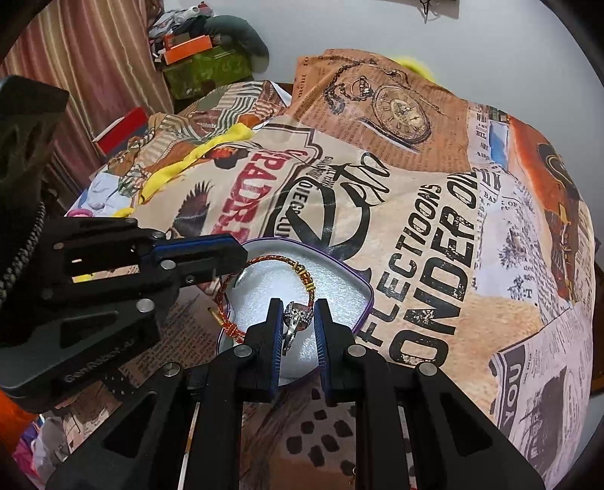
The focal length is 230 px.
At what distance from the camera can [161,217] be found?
0.701 feet

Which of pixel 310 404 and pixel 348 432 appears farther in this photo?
pixel 310 404

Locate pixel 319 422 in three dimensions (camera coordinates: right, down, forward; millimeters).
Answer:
(14, 94, 100)

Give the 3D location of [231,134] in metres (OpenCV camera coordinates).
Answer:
(-0.126, -0.231, 0.415)

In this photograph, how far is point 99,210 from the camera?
0.495 meters

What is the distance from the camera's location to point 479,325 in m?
0.119

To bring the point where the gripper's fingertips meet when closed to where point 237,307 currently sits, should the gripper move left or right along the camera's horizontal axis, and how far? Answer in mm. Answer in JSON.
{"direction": "left", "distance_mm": 37}

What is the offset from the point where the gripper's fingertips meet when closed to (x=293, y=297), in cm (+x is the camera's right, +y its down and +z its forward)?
(-0.1, -0.7, 1.3)

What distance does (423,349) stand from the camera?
0.419 feet

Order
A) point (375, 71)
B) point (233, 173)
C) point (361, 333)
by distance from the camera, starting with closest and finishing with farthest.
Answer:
point (361, 333) < point (233, 173) < point (375, 71)

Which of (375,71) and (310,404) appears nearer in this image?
(310,404)

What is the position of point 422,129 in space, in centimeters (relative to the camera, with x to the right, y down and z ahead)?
(24.2, -22.7, 34.9)

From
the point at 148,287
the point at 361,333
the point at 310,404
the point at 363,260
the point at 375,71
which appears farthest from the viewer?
the point at 375,71

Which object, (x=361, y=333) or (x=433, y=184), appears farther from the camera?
(x=433, y=184)

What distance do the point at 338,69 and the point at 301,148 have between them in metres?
0.195

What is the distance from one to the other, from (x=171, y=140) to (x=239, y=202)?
61.8 centimetres

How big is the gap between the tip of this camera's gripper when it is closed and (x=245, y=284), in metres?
0.040

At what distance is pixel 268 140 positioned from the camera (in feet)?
1.177

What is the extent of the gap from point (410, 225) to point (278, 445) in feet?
0.608

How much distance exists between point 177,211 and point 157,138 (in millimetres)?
658

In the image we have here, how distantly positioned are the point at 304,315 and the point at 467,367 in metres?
0.110

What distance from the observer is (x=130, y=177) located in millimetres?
543

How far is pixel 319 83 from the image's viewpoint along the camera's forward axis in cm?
34.7

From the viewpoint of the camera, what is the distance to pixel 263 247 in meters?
0.159

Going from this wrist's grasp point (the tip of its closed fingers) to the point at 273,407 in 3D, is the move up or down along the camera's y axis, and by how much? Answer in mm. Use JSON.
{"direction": "down", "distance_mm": 62}

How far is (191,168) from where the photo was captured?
238 millimetres

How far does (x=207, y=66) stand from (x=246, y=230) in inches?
54.56
